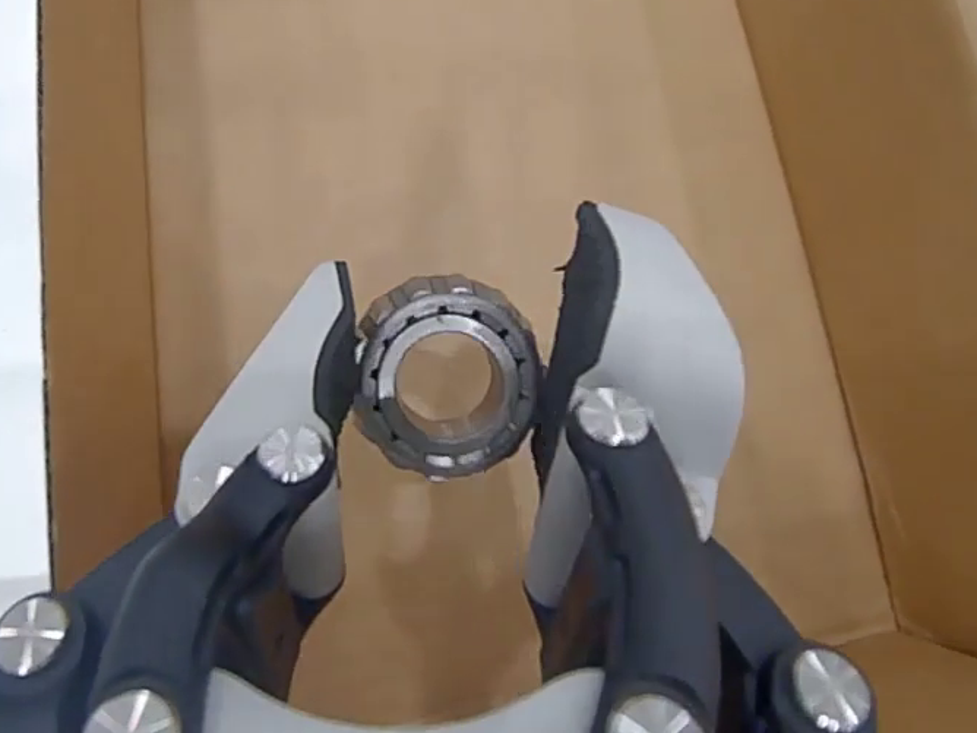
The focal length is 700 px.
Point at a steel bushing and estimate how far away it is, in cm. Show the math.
Position in the image: (478, 436)
Endpoints: (442, 478), (454, 276)
Apparent span = √((454 − 442)² + (478 − 276)²) = 202 px
Real span ≈ 3.5 cm
Depth = focal length × real span / apparent span = 700 × 3.5 / 202 = 12.1 cm
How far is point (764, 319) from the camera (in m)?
0.206
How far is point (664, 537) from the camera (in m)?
0.072
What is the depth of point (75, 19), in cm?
17.5
